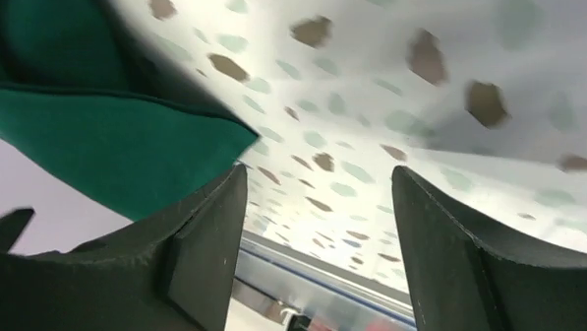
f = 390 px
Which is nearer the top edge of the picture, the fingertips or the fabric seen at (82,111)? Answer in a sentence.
The fabric seen at (82,111) is closer to the top edge than the fingertips.
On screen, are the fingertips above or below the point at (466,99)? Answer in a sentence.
In the image, the fingertips are below the point at (466,99).
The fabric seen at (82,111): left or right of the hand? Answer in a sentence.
That's left.
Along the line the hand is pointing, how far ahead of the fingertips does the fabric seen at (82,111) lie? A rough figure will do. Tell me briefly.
About 0.04 metres.
